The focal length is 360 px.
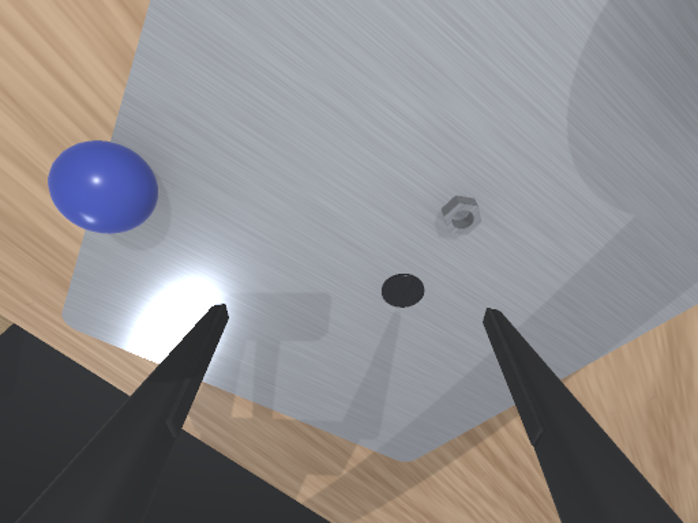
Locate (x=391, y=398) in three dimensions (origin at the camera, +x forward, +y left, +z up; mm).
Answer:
(274, -33, -104)

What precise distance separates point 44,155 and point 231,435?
0.841 ft

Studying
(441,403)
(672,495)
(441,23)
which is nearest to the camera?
(441,23)

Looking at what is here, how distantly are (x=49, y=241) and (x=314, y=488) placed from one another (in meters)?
0.331

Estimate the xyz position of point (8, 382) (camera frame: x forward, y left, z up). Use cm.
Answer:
(140.1, 132.1, -46.9)

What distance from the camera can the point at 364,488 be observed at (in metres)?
0.371

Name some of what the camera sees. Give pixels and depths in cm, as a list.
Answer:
- ball [102,187]: 14.1 cm
- coin [402,290]: 20.7 cm
- nut [464,222]: 17.8 cm

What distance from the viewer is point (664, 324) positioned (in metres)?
0.216

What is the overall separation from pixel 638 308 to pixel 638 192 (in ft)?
0.261

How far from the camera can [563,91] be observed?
14.4 centimetres

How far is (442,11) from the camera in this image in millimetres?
131

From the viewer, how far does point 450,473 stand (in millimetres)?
342

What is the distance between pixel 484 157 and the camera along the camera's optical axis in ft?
0.530

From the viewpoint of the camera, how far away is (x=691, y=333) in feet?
0.719

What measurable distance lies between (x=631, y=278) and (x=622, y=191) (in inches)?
2.27

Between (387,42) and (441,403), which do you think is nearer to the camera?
(387,42)

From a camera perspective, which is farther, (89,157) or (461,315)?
(461,315)

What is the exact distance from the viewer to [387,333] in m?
0.232
